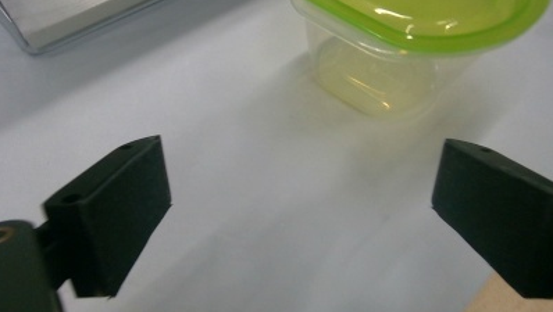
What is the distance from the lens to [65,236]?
6.2 centimetres

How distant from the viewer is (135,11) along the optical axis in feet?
0.67

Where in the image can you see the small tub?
[403, 54]

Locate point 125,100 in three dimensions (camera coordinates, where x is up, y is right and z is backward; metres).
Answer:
(0.031, -0.085, -0.170)

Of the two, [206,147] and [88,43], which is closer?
[206,147]

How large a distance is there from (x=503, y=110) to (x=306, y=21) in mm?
132

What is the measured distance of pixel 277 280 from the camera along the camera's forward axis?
0.12 metres

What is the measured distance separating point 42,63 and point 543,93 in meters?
0.30

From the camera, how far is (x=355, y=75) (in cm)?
18.0

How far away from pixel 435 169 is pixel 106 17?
21.6 centimetres

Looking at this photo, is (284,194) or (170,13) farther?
(170,13)

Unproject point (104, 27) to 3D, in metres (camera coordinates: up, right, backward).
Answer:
(0.085, -0.113, -0.200)

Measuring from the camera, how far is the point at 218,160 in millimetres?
152

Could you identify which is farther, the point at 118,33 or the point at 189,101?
the point at 118,33

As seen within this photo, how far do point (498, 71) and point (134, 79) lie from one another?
0.22 metres

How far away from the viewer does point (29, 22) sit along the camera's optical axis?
0.18m

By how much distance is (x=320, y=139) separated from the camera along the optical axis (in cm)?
15.8

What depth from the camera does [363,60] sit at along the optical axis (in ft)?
0.61
